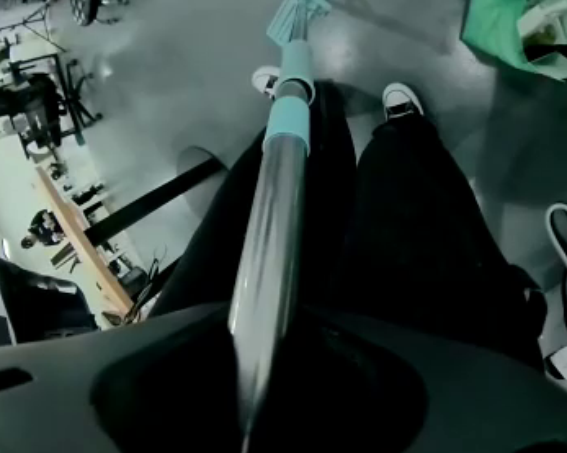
Along the viewing direction, how far away is the point at (136, 58)?
Answer:
1.06 metres
Along the viewing direction, how far away is the point at (205, 94)?
Answer:
0.98 metres
Along the viewing direction, how far away is the point at (169, 120)?
Answer:
1.22 metres
